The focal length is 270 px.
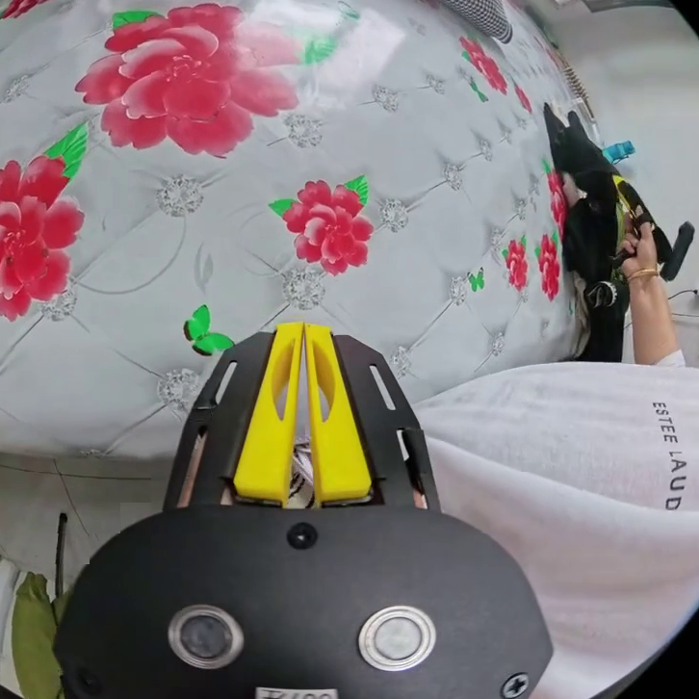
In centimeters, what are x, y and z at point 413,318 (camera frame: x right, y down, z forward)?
(5.9, -2.8, 24.6)

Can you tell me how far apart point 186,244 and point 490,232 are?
327mm

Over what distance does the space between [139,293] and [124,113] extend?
135 millimetres

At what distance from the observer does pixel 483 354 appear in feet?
1.046

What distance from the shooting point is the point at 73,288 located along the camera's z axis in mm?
111

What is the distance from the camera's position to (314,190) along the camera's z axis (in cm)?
17.8

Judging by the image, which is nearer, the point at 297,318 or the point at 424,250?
the point at 297,318

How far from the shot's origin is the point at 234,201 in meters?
0.153

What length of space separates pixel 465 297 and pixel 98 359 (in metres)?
0.334

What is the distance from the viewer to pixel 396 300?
0.763ft

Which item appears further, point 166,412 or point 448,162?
point 448,162

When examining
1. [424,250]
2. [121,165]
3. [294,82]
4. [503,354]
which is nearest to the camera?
[121,165]

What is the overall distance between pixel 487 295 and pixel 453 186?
0.433ft

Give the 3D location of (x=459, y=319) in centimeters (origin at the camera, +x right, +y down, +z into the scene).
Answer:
(12.0, -3.1, 28.1)

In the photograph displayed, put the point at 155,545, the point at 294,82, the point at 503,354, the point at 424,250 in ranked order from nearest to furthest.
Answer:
the point at 155,545 → the point at 294,82 → the point at 424,250 → the point at 503,354

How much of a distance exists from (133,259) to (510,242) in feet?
1.377

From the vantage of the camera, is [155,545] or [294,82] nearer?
[155,545]

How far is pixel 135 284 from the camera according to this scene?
132mm

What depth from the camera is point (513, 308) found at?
34.5 centimetres

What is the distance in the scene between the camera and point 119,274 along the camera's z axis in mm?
126

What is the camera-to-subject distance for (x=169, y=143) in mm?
121

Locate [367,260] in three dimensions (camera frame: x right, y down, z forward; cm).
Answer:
(1.5, -7.1, 21.1)

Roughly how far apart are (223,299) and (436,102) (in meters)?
0.311
